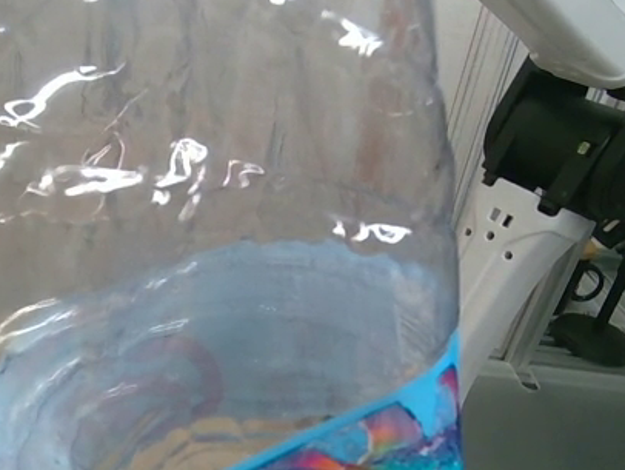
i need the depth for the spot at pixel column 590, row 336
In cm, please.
Roughly 90.8 centimetres
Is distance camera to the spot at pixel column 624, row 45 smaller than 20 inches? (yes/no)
Yes
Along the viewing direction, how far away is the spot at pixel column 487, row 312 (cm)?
Roughly 41.1 centimetres
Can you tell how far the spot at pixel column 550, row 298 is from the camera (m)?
Roughly 0.802 metres
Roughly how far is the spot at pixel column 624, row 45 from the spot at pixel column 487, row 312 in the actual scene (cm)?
Roughly 17.2 centimetres
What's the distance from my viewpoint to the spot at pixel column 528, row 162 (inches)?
Roughly 16.0 inches
